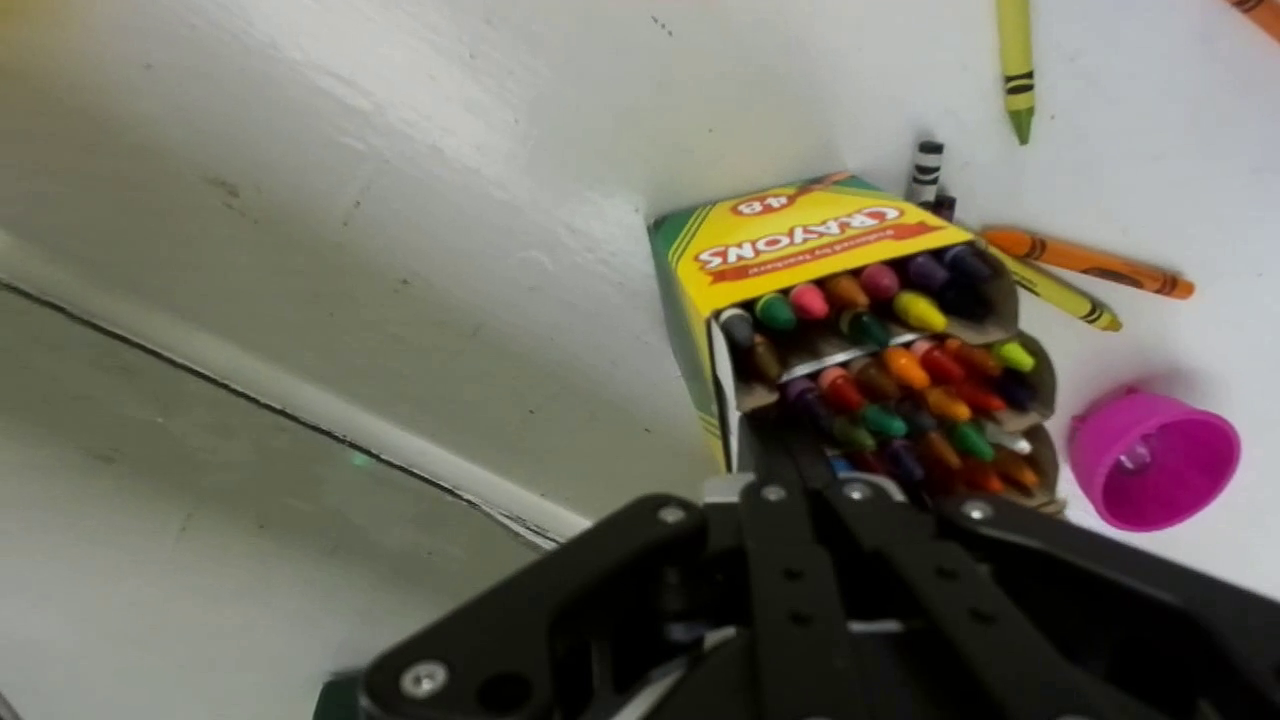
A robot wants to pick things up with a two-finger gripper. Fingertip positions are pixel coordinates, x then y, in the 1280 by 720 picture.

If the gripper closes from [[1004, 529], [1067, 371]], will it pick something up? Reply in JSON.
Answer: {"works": false, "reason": "slips"}

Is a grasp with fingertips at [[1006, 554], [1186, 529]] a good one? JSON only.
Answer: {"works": false, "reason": "misses"}

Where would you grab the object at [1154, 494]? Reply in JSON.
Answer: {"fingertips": [[1055, 505], [1213, 376]]}

